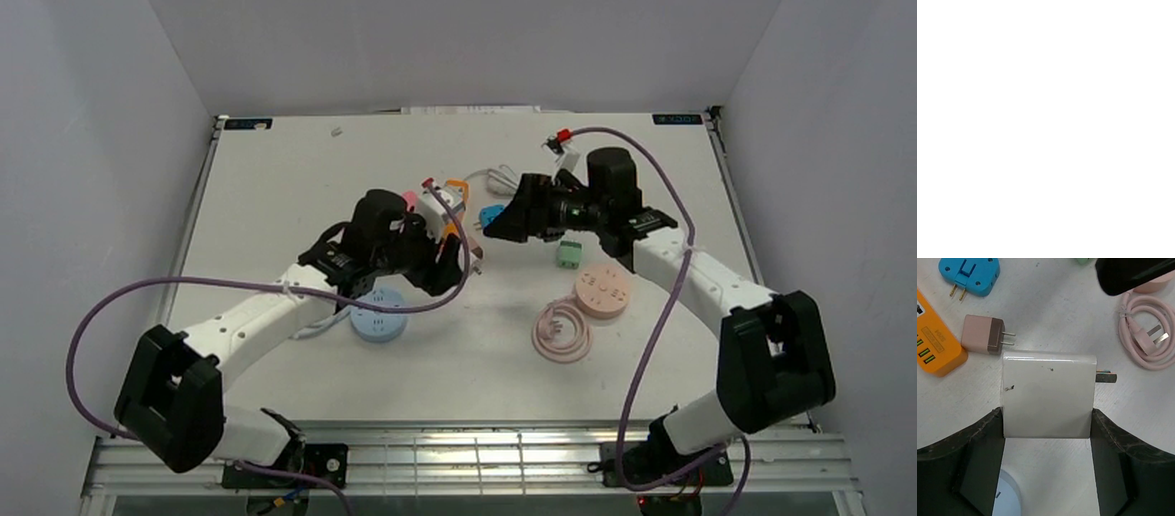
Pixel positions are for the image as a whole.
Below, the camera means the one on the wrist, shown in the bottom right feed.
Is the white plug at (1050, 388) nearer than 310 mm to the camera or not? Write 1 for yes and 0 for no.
1

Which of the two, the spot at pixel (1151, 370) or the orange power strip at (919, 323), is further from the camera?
The spot at pixel (1151, 370)

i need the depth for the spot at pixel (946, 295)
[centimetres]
28.6 cm

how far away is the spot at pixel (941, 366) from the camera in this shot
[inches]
9.8 in

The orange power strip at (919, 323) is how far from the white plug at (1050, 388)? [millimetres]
202 mm

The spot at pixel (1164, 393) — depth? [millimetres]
307 mm

